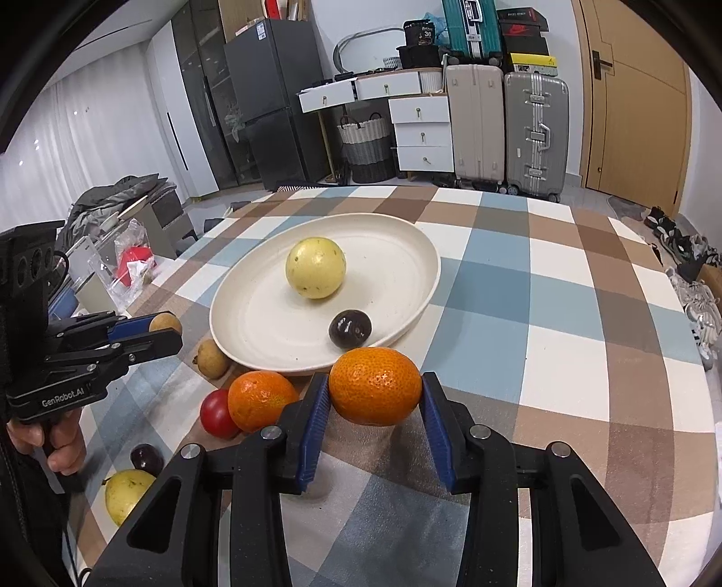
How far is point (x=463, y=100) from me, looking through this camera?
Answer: About 43.7 inches.
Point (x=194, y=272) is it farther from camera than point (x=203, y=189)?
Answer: No.
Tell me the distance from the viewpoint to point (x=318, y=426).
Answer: About 3.6 inches.
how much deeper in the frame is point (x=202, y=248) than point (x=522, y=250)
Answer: About 5.8 inches.
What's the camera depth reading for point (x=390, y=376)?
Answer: About 4.2 inches.
